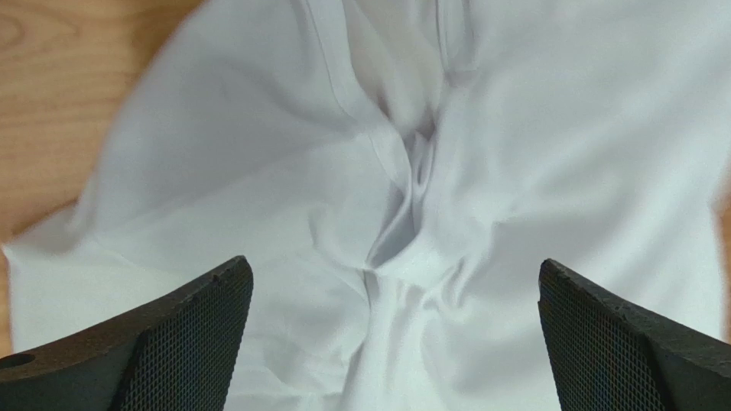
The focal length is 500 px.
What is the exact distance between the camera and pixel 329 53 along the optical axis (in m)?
0.23

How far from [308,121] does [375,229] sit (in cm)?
7.0

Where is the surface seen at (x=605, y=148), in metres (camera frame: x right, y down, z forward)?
(0.152, -0.036, 0.304)

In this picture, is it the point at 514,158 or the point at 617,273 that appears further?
the point at 617,273

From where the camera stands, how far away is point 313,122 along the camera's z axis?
0.24m

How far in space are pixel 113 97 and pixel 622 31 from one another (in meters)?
0.27

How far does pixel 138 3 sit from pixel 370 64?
101mm

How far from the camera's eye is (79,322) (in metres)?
0.24

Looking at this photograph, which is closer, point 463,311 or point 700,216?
point 463,311

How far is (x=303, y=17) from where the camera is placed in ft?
0.73

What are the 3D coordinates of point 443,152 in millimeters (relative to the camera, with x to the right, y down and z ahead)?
(42, -29, 267)

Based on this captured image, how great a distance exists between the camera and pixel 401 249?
27.9 centimetres

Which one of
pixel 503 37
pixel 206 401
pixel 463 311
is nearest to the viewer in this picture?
pixel 206 401

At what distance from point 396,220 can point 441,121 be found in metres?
0.06

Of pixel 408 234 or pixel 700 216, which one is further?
pixel 700 216

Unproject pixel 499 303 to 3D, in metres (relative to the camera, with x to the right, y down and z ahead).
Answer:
(0.087, 0.064, 0.316)

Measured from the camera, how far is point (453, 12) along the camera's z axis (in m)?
0.24

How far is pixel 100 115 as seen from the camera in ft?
0.69

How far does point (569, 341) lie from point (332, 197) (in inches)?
6.22

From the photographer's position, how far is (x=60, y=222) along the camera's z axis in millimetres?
221

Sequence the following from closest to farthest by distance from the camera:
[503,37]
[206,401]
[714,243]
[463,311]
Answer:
1. [206,401]
2. [503,37]
3. [463,311]
4. [714,243]

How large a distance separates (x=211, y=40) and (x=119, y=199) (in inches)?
3.17

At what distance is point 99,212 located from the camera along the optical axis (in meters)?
0.22
